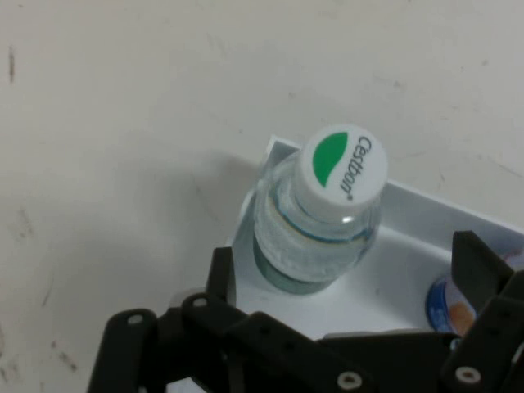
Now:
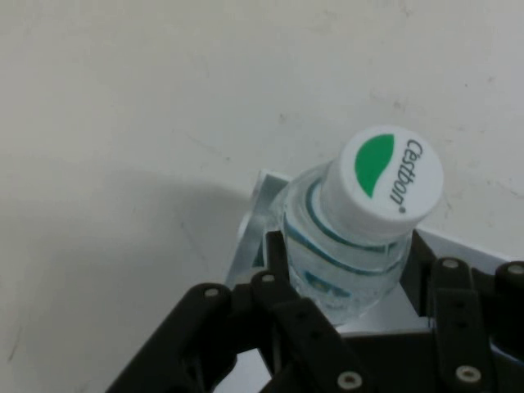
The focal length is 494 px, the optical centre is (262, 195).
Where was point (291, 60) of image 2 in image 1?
[299, 43]
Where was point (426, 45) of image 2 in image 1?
[424, 30]
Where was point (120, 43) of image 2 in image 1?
[143, 25]
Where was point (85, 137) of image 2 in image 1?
[111, 111]
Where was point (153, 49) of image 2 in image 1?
[172, 31]
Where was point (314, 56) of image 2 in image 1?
[321, 39]
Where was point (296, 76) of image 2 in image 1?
[304, 57]
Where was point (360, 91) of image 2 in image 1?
[362, 72]
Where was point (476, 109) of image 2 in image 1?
[469, 89]
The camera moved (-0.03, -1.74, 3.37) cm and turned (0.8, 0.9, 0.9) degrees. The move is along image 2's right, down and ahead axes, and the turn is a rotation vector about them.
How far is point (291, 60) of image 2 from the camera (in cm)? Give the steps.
Match in image 1: (299, 43)
Lens distortion: small
Without the rotation = (299, 43) rotated by (-0.8, -0.9, -0.9) degrees = (289, 50)
Shift in y = 50 - 60 = -10 px
Pixels from centre = 50 - 195 = -145 px
Depth = (focal length · move down - pixels from centre · move ahead) / shift = (494 · (-1.74) - (-145) · 3.37) / (-10) = (-859.56 - (-488.65)) / (-10) = -370.91 / (-10) = 37.1 cm
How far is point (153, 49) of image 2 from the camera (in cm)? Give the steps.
Match in image 1: (172, 31)
Lens distortion: small
Without the rotation = (172, 31) rotated by (-0.8, -0.9, -0.9) degrees = (162, 40)
Shift in x = 162 - 153 = 9 px, too small to triangulate
Estimated depth ≈ 36.8 cm
